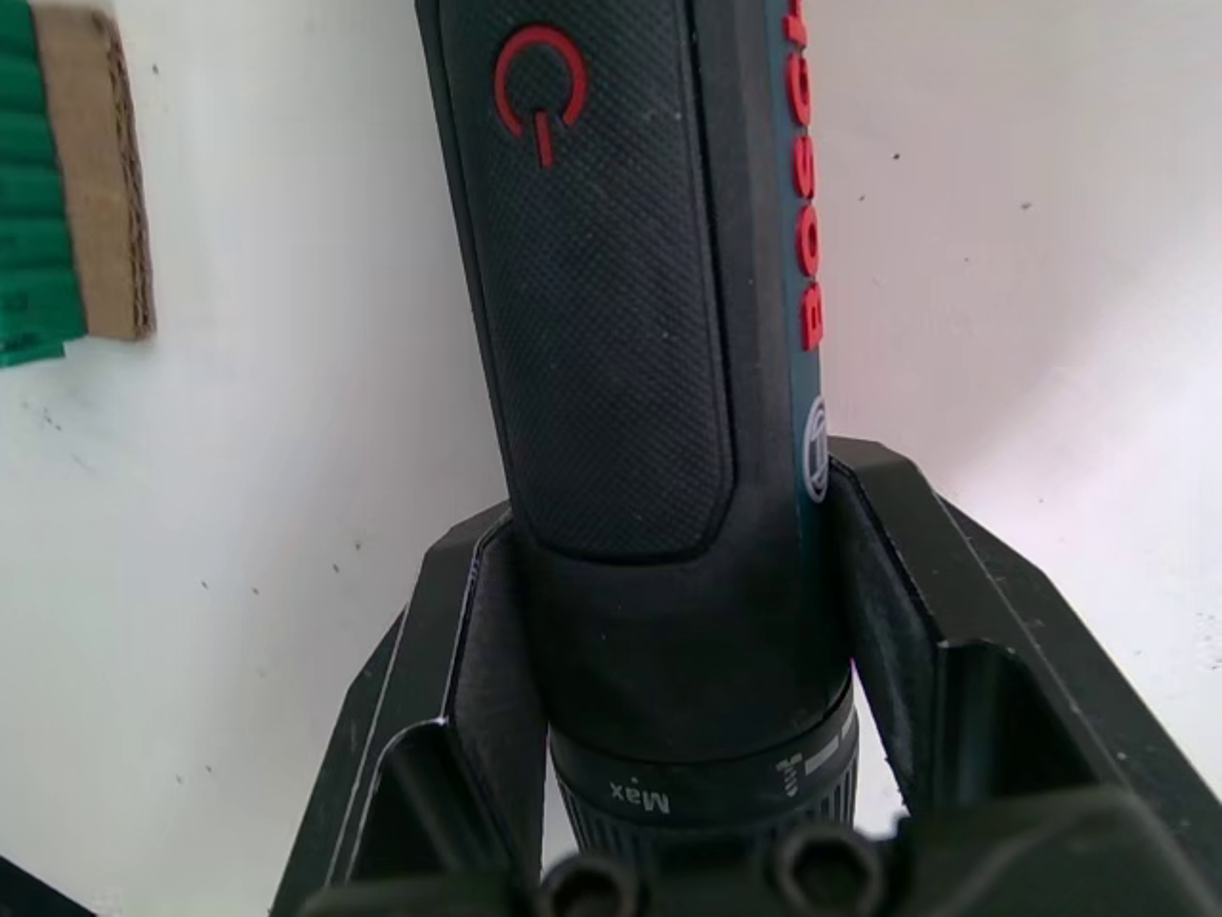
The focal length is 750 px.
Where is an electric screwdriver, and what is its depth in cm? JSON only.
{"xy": [631, 148], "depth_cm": 6.3}
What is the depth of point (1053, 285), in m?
0.093
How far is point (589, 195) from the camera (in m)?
0.065
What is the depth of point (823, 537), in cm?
7.7
